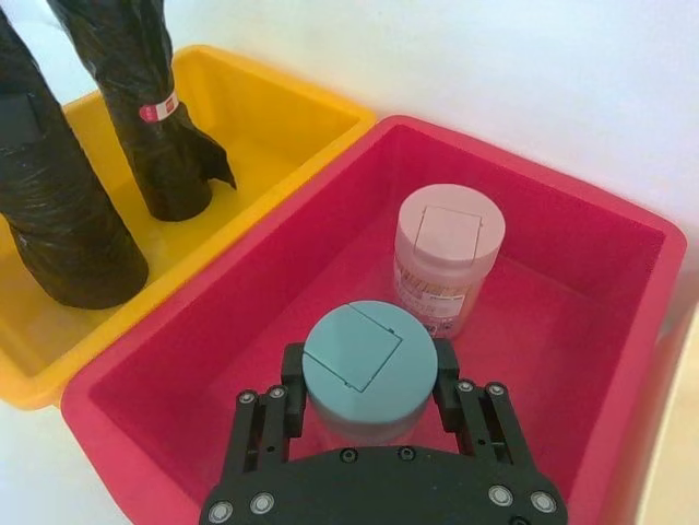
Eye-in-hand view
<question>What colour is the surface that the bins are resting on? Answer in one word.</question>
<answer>White</answer>
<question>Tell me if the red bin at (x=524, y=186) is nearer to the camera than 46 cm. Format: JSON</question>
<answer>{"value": true}</answer>
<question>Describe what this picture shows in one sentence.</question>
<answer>A black gripper is at a blue-lidded container in a pinkish-red bin that also holds a pink-lidded container, next to a yellow bin with two black rolls in it.</answer>
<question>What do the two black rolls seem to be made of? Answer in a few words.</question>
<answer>Thin, shiny plastic film</answer>
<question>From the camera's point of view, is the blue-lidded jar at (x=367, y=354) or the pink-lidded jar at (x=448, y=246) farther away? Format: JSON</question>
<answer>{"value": "pink-lidded jar"}</answer>
